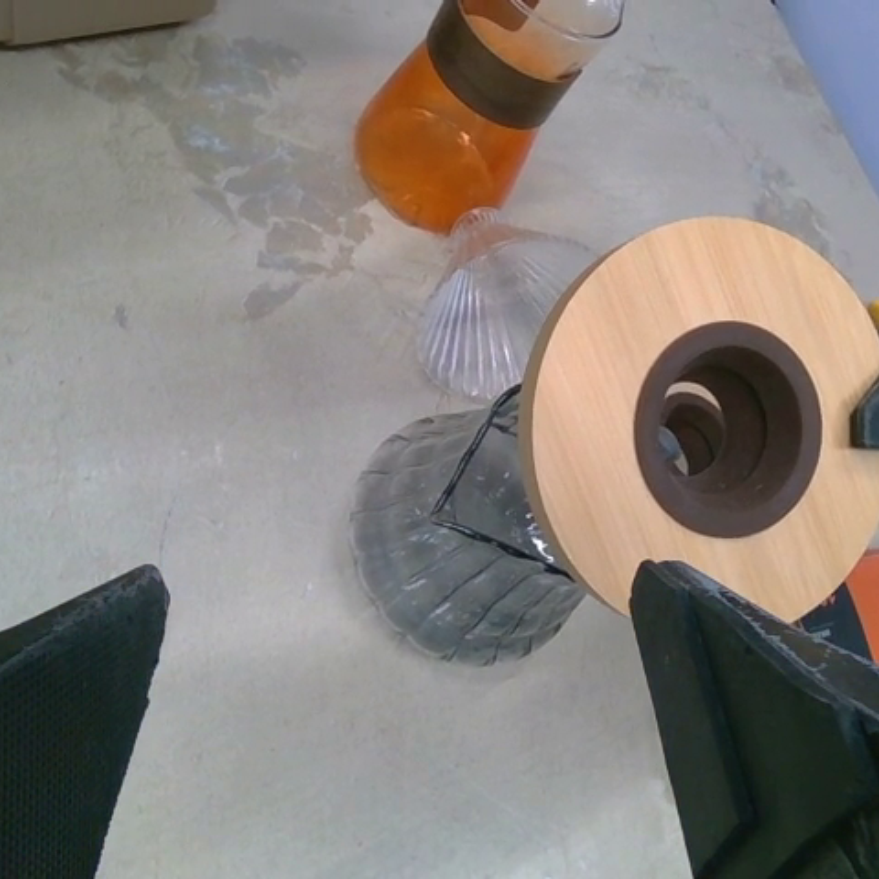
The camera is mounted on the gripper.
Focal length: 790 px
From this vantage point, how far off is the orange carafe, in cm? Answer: 36.7
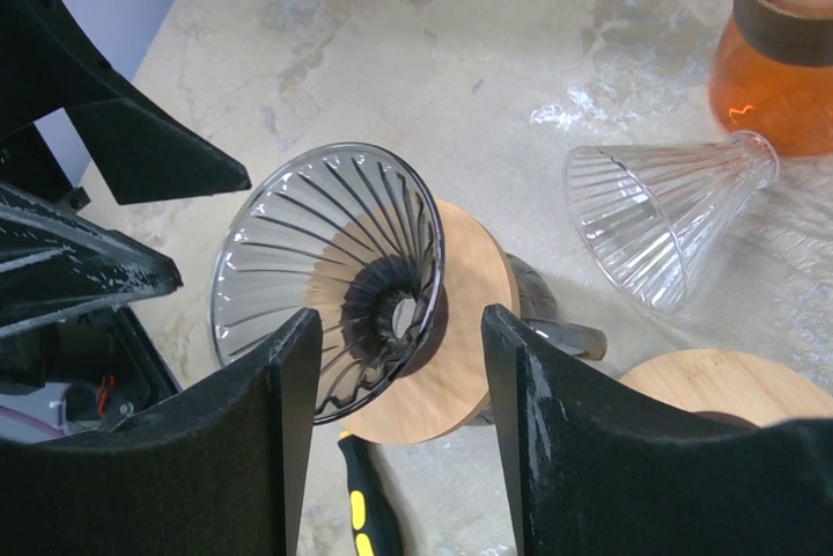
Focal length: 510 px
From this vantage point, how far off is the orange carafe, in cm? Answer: 20.4
